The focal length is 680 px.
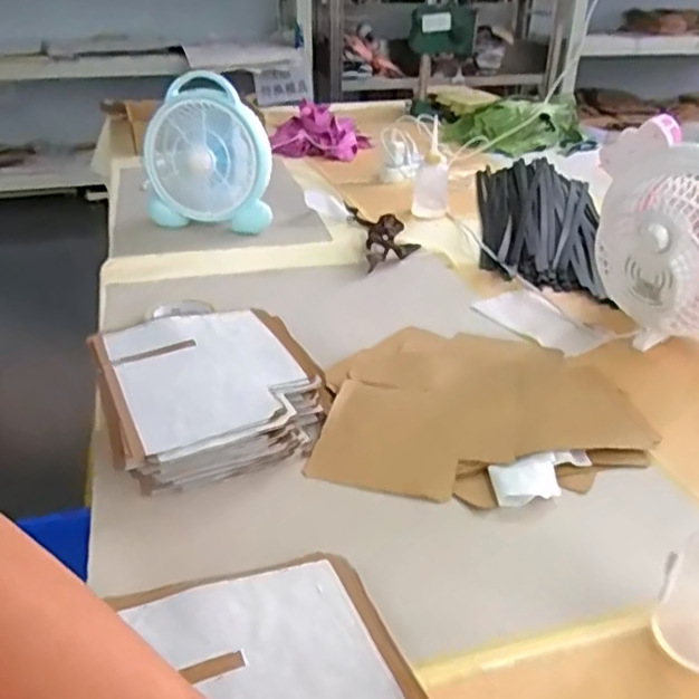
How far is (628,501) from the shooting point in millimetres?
630

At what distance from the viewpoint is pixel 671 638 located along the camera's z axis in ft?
1.623

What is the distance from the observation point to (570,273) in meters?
1.031

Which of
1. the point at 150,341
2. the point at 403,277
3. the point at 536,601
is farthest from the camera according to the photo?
the point at 403,277

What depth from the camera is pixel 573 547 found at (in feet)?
1.947

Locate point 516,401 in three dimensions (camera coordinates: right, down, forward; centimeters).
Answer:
(17.8, 5.5, 72.3)

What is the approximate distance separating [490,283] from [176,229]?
1.773ft

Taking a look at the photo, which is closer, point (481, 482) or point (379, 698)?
point (379, 698)

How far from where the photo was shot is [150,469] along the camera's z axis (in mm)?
592

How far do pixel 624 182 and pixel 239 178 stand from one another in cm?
59.7

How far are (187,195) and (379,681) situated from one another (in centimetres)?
88.1

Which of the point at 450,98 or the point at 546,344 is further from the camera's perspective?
the point at 450,98

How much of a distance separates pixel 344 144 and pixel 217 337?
0.943 meters

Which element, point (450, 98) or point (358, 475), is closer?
point (358, 475)

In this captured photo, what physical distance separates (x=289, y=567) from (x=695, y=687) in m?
0.294

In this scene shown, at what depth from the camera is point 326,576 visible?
0.517m

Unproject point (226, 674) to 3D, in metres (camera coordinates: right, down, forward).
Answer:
(-0.080, 0.211, 0.440)

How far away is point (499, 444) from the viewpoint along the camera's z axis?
66.5 centimetres

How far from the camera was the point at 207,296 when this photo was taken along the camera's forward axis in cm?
101.3

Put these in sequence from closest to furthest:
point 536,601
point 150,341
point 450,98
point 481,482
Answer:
1. point 536,601
2. point 481,482
3. point 150,341
4. point 450,98

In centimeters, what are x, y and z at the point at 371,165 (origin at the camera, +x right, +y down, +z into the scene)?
(4.7, -40.0, 148.0)

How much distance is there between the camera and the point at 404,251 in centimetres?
110.3

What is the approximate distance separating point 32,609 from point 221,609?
0.265m
